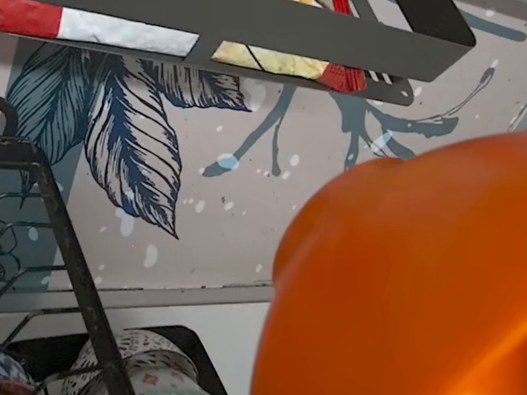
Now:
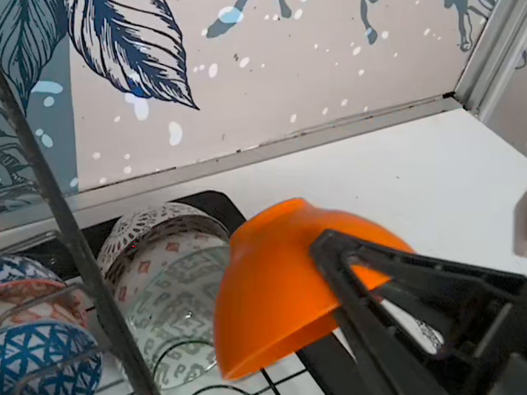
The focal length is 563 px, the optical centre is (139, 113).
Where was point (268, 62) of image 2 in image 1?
[249, 210]
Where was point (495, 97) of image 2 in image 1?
hidden
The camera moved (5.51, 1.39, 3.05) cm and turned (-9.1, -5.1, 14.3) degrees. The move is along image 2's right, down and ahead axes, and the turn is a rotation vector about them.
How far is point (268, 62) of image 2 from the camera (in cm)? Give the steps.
Same point in image 1: (249, 210)
Lens distortion: small, but non-square pixels can throw off triangulation
Estimated depth ≈ 62.1 cm
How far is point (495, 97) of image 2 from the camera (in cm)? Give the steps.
Same point in image 1: hidden, so can't triangulate
Estimated depth ≈ 76.8 cm
